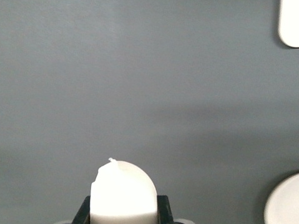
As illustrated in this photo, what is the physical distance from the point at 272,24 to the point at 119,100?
12.40 inches

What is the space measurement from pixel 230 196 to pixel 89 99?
37.3cm

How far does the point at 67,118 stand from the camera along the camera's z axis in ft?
1.604

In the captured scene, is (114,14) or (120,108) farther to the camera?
(120,108)

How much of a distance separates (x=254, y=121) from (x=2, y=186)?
56.6 cm

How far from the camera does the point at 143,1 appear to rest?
0.442 m

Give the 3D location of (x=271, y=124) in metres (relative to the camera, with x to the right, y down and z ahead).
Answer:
(0.249, 0.025, 0.498)

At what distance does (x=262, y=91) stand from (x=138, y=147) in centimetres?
27.3

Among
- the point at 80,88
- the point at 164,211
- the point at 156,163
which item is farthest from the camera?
the point at 156,163

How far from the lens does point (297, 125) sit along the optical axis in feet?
1.639

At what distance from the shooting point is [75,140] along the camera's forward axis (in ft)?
1.638

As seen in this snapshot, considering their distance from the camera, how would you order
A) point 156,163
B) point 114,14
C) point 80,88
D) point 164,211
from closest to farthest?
point 164,211
point 114,14
point 80,88
point 156,163

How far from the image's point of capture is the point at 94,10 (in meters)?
0.444

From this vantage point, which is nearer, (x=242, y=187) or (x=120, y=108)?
(x=120, y=108)

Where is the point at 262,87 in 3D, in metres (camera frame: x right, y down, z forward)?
(0.221, -0.047, 0.481)

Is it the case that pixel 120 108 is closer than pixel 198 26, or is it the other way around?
pixel 198 26

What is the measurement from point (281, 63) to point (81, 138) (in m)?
0.419

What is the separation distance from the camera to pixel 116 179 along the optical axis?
0.454ft

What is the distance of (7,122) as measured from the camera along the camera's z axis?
0.488 metres

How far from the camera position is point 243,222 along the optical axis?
1.811 ft

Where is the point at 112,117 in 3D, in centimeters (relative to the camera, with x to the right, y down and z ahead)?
(-7.5, 1.2, 49.0)

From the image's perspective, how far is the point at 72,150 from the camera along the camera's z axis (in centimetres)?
50.5

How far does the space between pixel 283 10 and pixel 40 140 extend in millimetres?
528
